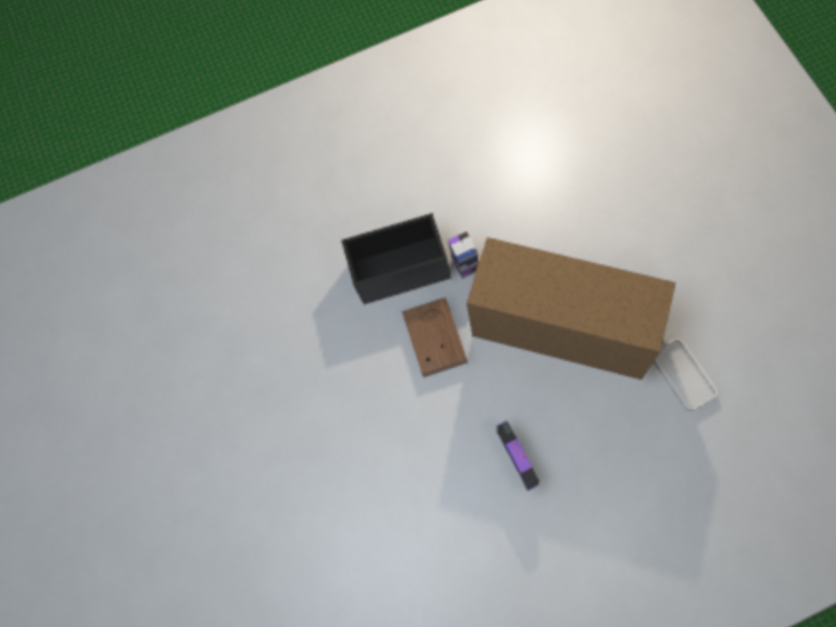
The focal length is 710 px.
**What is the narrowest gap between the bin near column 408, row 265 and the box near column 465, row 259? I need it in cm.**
0.9

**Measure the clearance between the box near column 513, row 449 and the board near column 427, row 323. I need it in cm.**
11.2

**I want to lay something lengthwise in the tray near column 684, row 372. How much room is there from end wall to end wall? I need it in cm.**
9.4

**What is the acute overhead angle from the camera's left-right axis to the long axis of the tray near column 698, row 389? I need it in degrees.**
62

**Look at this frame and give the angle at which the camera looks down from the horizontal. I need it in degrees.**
68

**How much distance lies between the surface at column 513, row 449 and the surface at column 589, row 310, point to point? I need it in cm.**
21.0

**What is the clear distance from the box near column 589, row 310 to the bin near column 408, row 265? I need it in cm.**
5.6

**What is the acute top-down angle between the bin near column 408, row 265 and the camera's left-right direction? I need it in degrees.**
15

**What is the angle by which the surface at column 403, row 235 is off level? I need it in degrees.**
89

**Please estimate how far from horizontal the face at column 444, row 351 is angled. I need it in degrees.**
1

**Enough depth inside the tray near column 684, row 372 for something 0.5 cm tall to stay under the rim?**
yep

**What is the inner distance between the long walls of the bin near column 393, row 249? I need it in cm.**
6.5

